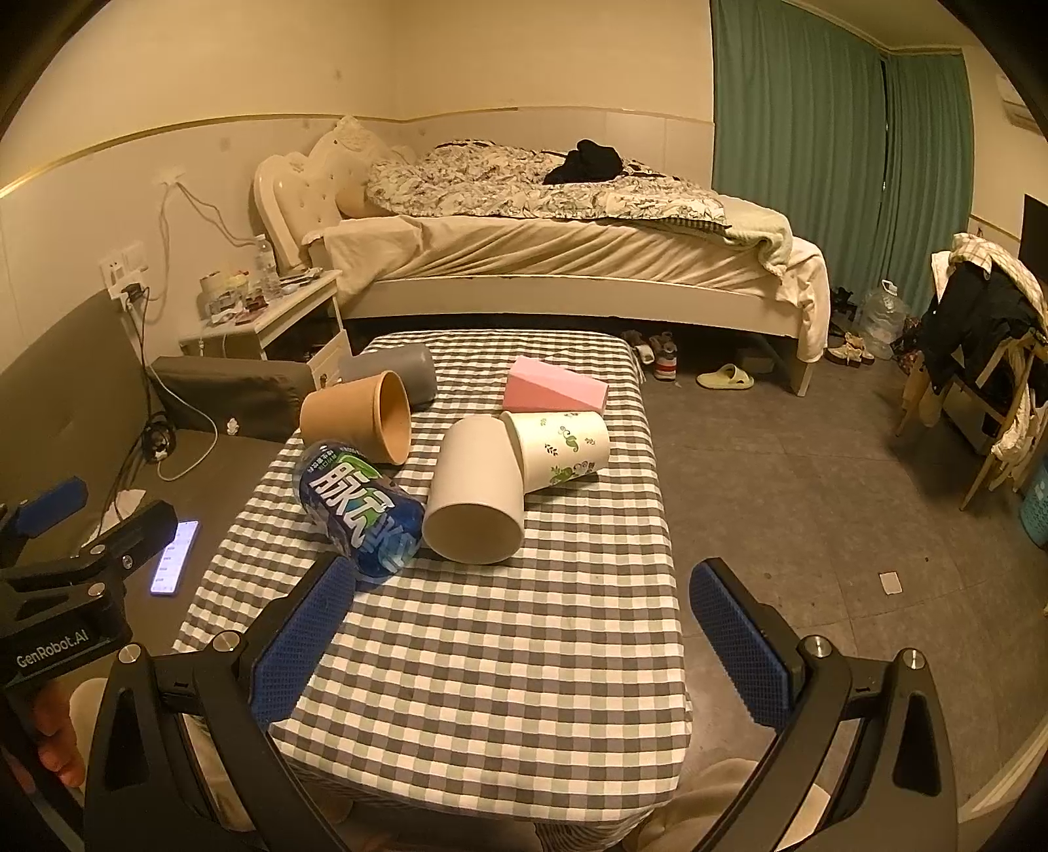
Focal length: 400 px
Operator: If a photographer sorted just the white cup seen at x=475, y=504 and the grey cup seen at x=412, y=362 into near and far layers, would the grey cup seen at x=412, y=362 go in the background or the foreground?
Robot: the background
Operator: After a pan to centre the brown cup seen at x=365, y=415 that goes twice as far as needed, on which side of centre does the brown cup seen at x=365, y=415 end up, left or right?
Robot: right
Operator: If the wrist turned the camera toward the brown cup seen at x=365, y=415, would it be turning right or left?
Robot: left
